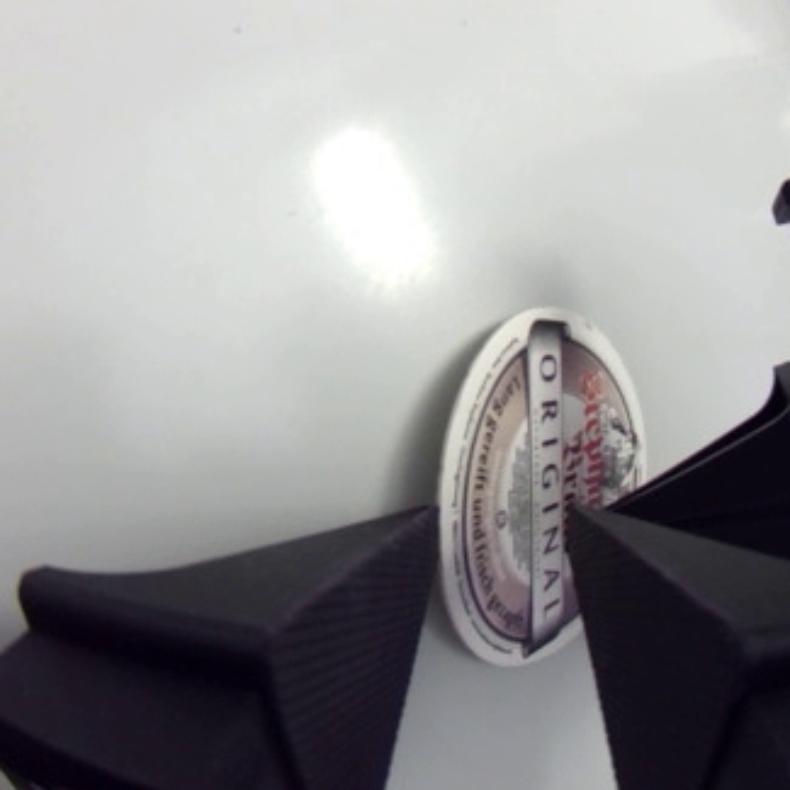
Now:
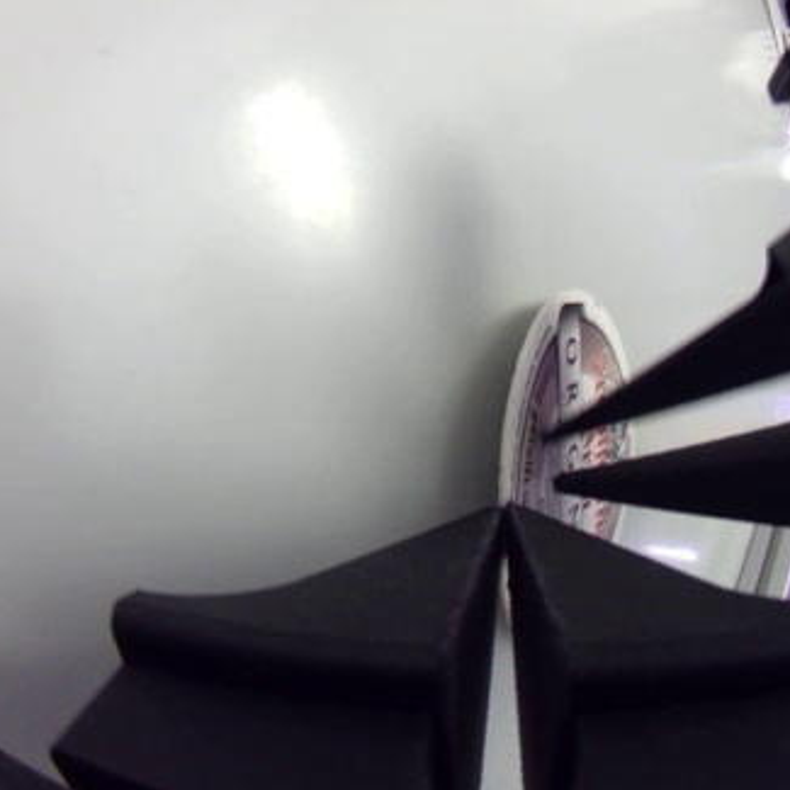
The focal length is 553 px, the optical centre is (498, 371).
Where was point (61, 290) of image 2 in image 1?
[260, 418]
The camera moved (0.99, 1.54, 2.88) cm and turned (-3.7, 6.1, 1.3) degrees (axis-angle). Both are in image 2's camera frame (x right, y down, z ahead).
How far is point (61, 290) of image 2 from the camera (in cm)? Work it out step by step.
Match in image 1: (260, 418)
Lens distortion: too large to triangulate
Estimated depth ≈ 6.1 cm
